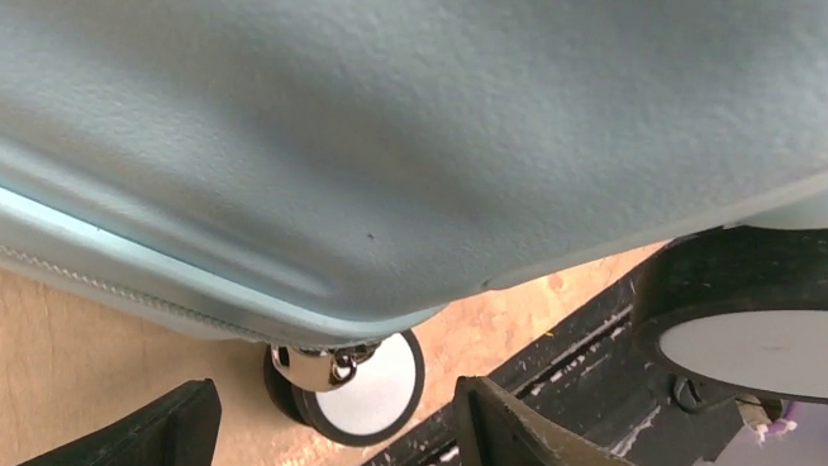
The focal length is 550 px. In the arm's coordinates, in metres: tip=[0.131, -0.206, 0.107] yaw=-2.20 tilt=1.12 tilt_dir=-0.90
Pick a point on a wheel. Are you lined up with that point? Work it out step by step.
Wheel: at (356, 413)
Where the gripper would land if it went straight down: (233, 399)
Error right in the image ~ 0.035 m
Error up in the image ~ -0.005 m
Image right, in the arm's axes = (cos(yaw), sin(yaw)) = (cos(-2.20), sin(-2.20)) = (-0.589, -0.808)
Image up, in the arm's axes = (-sin(yaw), cos(yaw)) = (0.808, -0.589)
Move = error right * image right + error up * image up = 0.035 * (-0.589, -0.808) + (-0.005) * (0.808, -0.589) = (-0.025, -0.025) m
Target = tip + move = (0.131, -0.206) + (-0.025, -0.025) = (0.106, -0.231) m
Length of the move = sqrt((-0.025)**2 + (-0.025)**2) = 0.035 m
Lined up (within 0.02 m)? 0.035 >= 0.02, so no
